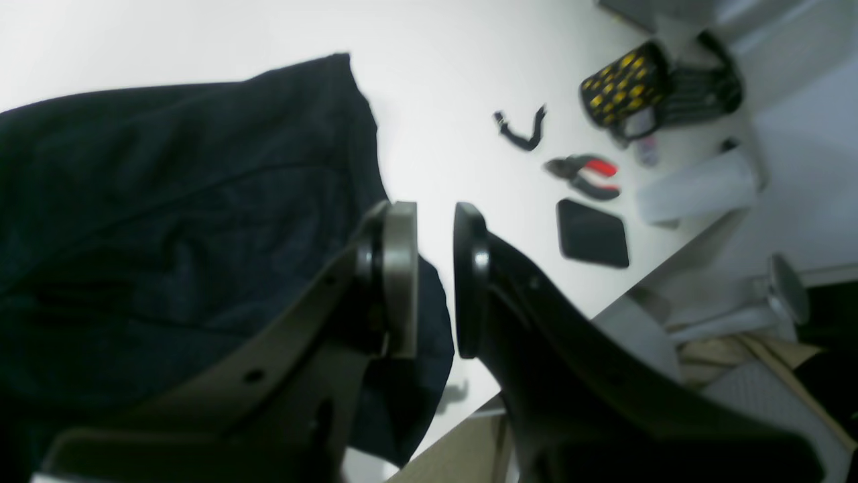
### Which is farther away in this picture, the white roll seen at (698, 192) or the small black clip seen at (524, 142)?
The white roll.

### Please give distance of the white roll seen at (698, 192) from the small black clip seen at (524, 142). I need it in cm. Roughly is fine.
30 centimeters.

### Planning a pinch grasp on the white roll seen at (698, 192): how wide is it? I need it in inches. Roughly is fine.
3 inches.

